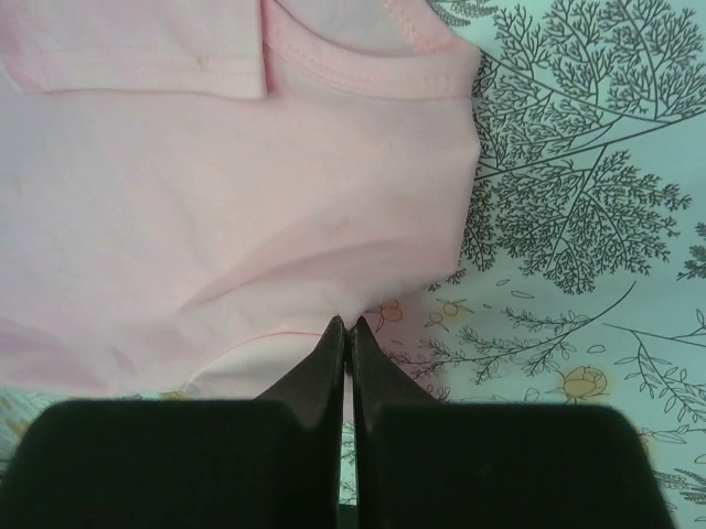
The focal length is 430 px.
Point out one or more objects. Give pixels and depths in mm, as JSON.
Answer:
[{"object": "pink fabric", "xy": [221, 220], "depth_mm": 227}]

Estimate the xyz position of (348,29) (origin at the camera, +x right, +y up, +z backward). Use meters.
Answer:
(-0.002, 0.089, -0.160)

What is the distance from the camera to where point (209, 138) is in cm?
20.7

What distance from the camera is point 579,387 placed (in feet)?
0.64

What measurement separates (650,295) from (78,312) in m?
0.36

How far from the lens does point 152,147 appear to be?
0.22m

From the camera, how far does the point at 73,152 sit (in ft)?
0.82

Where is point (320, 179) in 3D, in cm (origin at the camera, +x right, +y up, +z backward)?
(-1.5, 4.0, -19.2)

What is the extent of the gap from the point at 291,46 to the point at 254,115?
0.114 ft

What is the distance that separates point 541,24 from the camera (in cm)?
13.7

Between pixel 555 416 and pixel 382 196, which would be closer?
pixel 555 416

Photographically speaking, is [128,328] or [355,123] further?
[128,328]

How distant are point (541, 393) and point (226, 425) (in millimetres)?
203

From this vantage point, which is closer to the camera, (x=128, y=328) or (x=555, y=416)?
(x=555, y=416)

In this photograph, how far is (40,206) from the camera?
288mm

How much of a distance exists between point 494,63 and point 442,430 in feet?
0.48

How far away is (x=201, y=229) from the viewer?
0.776ft

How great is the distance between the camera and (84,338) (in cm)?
34.6
